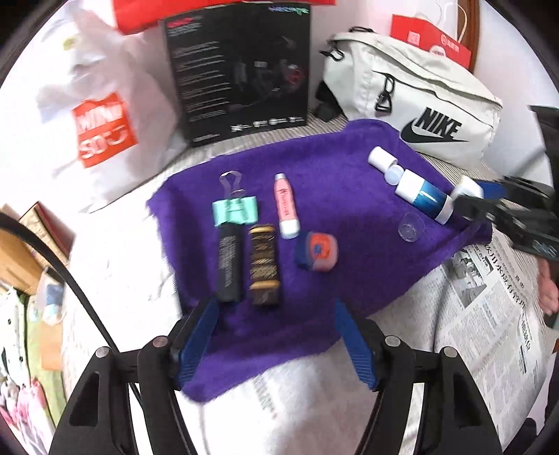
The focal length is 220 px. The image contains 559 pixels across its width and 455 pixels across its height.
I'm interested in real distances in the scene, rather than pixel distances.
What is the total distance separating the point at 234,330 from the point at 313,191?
0.17 metres

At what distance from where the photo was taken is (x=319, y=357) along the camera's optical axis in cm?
15.1

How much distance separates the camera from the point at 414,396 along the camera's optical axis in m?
0.12

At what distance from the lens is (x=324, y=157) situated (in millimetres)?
269

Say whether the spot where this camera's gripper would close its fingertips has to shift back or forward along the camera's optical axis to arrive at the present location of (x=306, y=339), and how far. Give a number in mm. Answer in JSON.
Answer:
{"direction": "forward", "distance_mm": 24}

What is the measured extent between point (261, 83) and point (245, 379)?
1.207ft

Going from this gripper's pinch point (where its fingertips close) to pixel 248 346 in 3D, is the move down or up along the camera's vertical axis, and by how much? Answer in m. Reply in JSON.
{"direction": "down", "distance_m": 0.043}

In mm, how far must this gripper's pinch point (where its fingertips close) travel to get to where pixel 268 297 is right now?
38

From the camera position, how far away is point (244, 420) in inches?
4.83

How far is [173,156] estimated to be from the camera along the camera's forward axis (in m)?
0.30

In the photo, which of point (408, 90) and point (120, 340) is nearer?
point (120, 340)

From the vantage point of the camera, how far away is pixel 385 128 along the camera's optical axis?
0.27 meters

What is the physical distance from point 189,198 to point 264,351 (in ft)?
0.58

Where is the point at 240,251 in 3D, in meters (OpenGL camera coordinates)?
(-0.032, -0.007, -0.194)

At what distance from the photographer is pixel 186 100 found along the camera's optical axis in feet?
0.81

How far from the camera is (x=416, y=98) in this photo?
0.745 feet

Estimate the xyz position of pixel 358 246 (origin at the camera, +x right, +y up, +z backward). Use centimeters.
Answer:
(8.0, -0.4, -19.9)

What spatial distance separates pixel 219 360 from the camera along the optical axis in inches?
5.27

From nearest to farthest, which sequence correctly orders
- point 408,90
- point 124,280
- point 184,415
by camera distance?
point 184,415, point 124,280, point 408,90

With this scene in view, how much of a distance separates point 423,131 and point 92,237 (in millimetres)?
548

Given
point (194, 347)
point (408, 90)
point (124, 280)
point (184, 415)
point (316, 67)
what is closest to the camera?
point (194, 347)

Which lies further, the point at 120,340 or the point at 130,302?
the point at 130,302

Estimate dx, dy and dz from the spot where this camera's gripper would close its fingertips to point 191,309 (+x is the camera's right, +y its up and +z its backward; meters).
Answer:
(-0.064, -0.015, -0.016)

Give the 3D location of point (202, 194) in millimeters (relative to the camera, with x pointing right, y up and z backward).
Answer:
(-85, 56, -232)

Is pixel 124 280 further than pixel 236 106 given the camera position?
No

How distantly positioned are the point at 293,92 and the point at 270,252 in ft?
0.90

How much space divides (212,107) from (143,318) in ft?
0.98
